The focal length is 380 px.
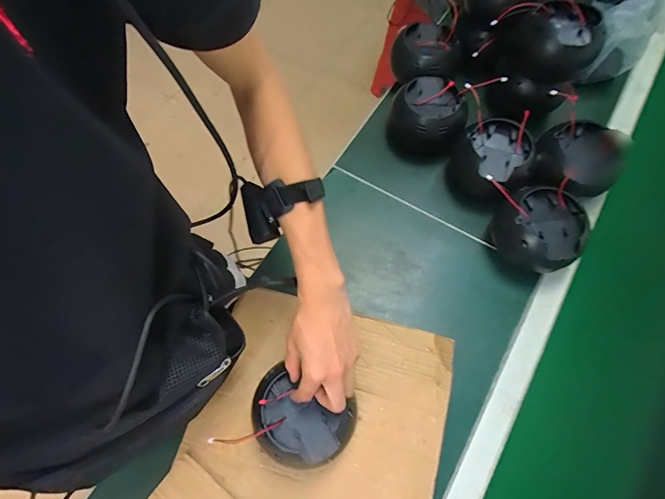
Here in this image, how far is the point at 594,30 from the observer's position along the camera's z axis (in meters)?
0.580

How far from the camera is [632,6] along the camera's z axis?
2.099 ft

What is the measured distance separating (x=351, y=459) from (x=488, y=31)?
754 mm

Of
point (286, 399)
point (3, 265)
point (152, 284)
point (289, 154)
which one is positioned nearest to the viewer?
point (3, 265)

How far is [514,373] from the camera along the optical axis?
1.853 feet

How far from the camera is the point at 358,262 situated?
0.631 meters

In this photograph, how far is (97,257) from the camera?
0.279 meters

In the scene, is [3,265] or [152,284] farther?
[152,284]

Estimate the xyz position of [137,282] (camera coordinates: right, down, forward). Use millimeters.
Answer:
(-159, 27, 310)

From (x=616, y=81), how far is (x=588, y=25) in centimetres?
17.2

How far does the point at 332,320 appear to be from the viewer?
407 millimetres

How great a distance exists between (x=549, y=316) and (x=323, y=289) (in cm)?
40.9

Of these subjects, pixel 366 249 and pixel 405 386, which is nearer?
pixel 405 386

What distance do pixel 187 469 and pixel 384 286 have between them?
0.378 m

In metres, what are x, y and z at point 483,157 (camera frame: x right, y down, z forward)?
(0.246, -0.149, 0.620)

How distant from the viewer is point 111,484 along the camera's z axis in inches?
19.28

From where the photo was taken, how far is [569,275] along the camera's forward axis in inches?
23.75

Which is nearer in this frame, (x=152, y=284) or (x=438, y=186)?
(x=152, y=284)

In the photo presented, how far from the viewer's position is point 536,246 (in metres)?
0.556

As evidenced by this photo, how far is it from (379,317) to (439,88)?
1.343ft

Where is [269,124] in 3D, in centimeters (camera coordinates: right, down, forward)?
(-6.4, -12.7, 38.8)

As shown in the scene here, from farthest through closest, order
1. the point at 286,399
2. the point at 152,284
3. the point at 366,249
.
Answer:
the point at 366,249 > the point at 286,399 > the point at 152,284

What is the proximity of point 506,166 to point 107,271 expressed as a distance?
56.9 cm
